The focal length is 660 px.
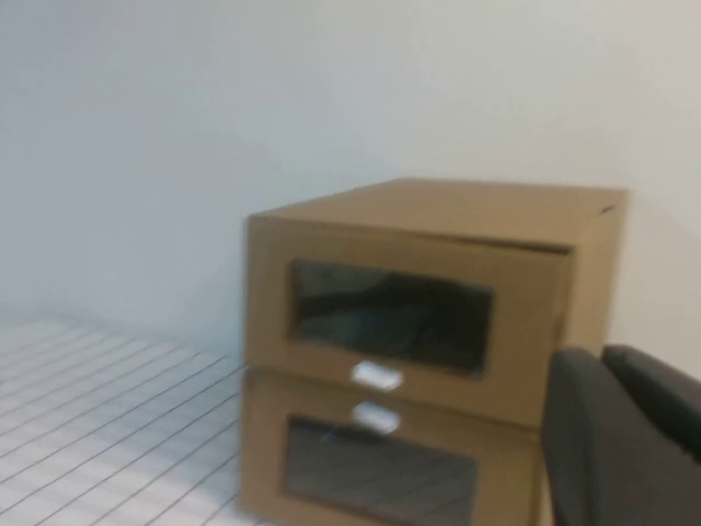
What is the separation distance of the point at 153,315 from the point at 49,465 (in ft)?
1.393

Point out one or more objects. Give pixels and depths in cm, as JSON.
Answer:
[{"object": "pale wall", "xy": [218, 111], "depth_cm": 96.3}, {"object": "shoe box", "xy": [427, 285], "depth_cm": 50.6}]

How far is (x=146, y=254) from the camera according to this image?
110.4 centimetres

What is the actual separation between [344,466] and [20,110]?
0.928m

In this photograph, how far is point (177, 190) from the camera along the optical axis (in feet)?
3.400

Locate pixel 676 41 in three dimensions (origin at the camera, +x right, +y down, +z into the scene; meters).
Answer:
(0.335, -0.230, 0.668)

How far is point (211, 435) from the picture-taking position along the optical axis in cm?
79.4

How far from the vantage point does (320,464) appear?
0.591 meters

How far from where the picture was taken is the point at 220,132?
971 mm

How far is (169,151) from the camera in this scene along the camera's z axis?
40.42 inches

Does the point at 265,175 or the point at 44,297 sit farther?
the point at 44,297

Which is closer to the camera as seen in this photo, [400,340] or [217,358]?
[400,340]

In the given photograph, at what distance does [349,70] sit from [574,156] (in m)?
0.298

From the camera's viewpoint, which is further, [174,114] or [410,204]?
[174,114]

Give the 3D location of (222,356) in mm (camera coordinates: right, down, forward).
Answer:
(-188, 137, 1047)

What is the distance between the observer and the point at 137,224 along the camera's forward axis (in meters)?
1.096

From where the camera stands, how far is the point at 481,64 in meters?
0.765

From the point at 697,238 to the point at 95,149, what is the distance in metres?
0.891
